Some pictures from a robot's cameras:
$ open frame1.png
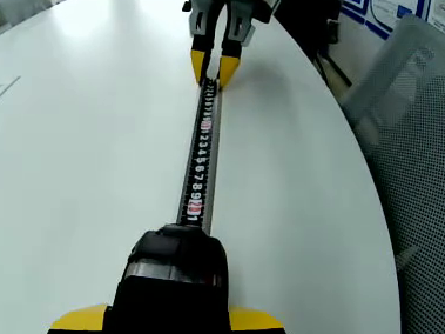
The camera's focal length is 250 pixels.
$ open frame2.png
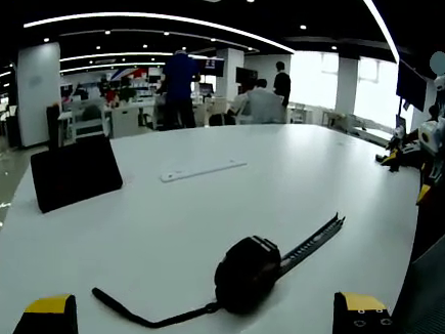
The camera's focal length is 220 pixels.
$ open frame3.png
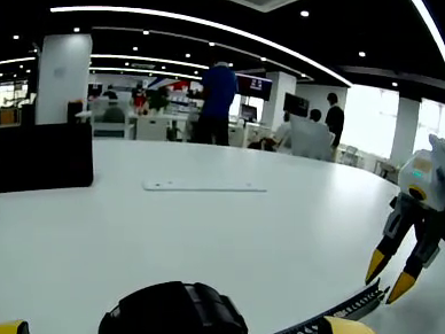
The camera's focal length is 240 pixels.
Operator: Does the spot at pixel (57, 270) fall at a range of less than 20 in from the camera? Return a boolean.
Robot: True
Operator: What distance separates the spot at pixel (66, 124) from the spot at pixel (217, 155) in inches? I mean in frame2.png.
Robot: ~119.6 in
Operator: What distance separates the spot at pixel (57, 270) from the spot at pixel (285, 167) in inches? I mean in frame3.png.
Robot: ~34.9 in
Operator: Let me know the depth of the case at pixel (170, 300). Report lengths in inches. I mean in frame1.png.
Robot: ~3.0 in
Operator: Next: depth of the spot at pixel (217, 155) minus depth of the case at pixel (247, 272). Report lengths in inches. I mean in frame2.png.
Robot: ~23.3 in
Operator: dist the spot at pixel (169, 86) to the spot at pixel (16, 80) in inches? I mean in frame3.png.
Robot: ~156.6 in
